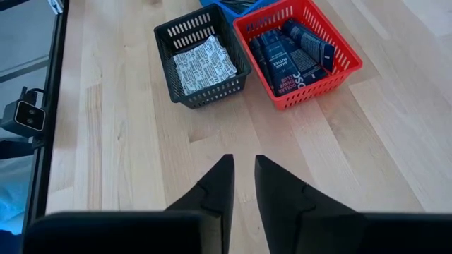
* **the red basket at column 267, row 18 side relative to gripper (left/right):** right
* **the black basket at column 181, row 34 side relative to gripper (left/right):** left
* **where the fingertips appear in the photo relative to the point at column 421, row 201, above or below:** above
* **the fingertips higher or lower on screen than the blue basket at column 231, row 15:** lower
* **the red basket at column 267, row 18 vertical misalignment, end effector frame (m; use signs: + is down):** -0.087
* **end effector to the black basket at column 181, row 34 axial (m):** 0.317
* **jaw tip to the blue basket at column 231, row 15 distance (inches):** 11.9
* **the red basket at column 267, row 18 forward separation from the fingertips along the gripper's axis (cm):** 28.0
